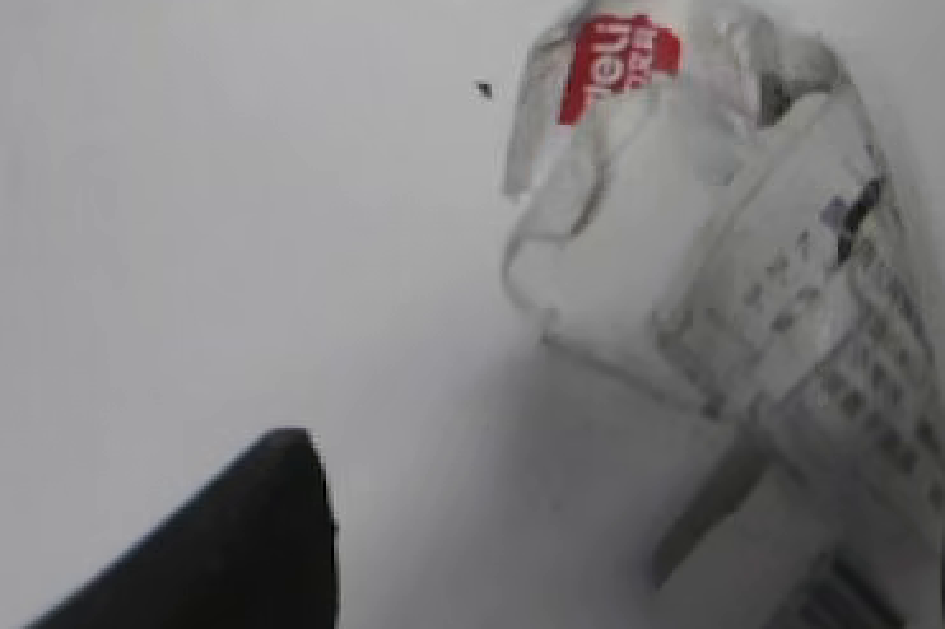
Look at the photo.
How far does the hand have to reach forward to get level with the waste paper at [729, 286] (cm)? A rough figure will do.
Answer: 4
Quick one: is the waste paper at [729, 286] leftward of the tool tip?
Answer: Nope.
